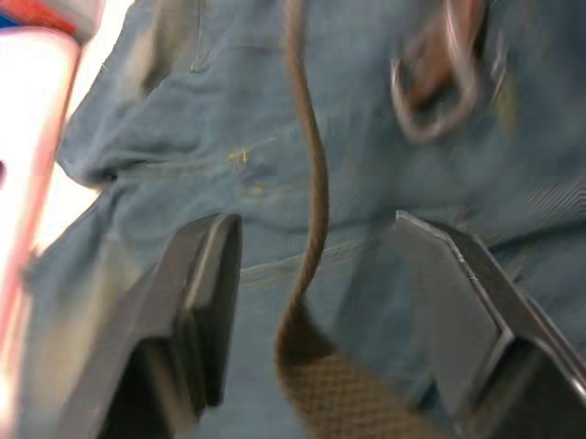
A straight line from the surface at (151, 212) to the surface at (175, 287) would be 23.7 cm long.
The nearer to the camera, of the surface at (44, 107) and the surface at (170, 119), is the surface at (170, 119).
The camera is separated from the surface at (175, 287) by 6.3 cm.
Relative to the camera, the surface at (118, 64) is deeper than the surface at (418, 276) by 28.8 cm.
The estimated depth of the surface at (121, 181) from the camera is 31.3 cm.
